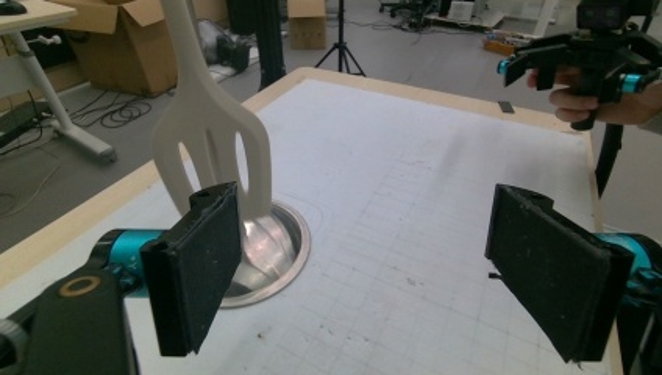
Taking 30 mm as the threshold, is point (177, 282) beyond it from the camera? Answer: yes
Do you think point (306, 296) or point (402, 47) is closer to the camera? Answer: point (306, 296)
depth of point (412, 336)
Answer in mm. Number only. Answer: 283
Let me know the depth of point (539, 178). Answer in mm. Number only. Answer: 447
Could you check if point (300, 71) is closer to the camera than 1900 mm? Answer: yes
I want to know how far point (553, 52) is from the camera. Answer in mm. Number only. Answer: 360
